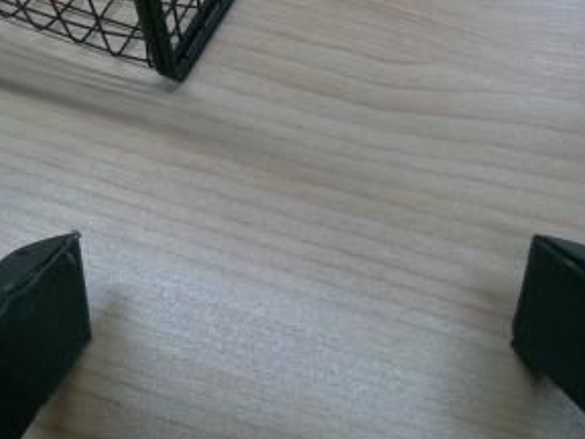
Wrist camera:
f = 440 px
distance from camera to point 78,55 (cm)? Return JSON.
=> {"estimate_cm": 13.0}
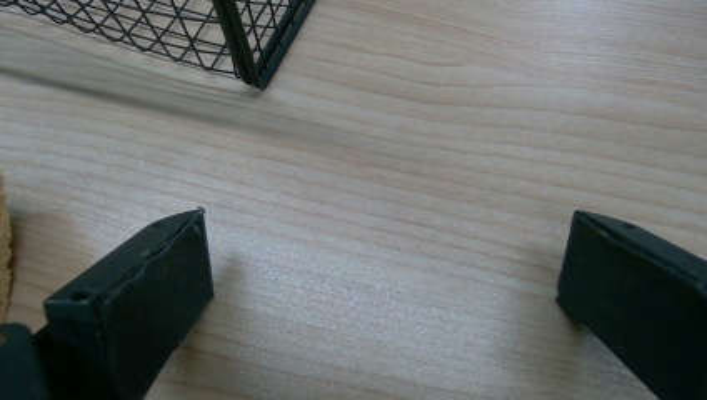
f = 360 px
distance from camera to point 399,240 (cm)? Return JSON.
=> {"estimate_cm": 10.2}
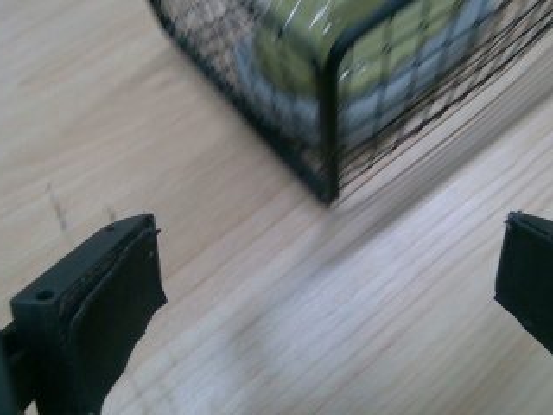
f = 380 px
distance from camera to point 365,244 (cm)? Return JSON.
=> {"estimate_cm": 14.8}
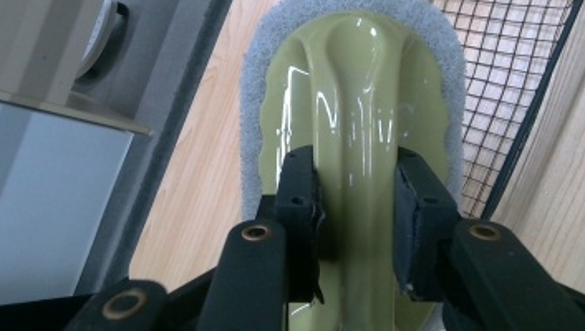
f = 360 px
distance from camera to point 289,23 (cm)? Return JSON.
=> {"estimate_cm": 11.0}
